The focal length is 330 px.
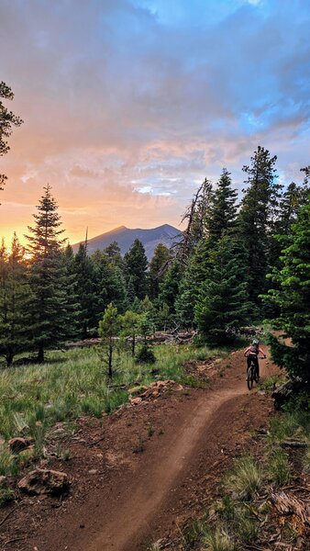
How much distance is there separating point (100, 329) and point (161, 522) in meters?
10.3

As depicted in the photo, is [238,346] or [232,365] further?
[238,346]

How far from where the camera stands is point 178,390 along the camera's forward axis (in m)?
12.6

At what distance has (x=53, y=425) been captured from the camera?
388 inches

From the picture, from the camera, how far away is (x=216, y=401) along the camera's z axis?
1188 cm

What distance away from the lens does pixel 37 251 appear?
1032 inches

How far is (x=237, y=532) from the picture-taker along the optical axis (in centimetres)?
471

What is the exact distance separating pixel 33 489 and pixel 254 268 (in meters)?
33.9

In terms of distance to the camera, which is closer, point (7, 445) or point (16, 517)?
point (16, 517)

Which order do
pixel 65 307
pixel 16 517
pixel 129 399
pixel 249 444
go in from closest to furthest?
pixel 16 517 < pixel 249 444 < pixel 129 399 < pixel 65 307

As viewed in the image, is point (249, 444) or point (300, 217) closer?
point (249, 444)

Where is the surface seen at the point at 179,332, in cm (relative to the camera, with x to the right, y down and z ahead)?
(235, 554, 3219)

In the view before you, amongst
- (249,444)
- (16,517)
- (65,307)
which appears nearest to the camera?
(16,517)

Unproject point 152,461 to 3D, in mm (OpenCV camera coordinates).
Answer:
(-55, 4489, 8047)

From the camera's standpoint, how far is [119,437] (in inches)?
360

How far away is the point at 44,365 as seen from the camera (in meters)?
20.3

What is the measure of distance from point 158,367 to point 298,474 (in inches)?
438

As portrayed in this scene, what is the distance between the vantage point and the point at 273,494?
5.34 metres

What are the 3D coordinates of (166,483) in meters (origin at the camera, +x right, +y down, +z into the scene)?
(0.25, 4.47, 7.16)

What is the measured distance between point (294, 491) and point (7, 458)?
5.94m

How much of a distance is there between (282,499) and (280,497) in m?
0.06

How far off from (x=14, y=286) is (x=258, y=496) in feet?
70.0

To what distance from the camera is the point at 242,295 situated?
22.5 m
